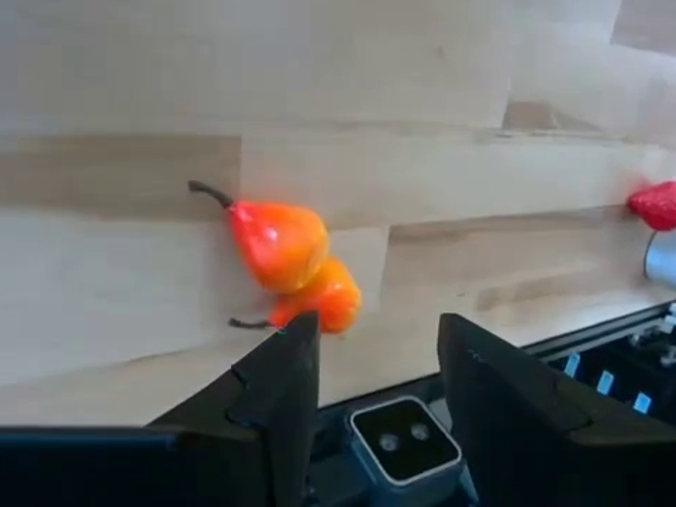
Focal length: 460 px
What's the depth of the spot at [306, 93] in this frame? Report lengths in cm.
I'd estimate 16 cm.
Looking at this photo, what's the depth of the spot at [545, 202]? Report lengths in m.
I'd estimate 0.25 m.
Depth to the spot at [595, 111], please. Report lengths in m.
Somewhere near 0.24 m.
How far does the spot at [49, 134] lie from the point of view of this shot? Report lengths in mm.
The spot at [49, 134] sits about 128 mm away.
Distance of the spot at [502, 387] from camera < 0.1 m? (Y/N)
Y
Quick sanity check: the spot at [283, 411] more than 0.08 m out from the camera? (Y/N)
N
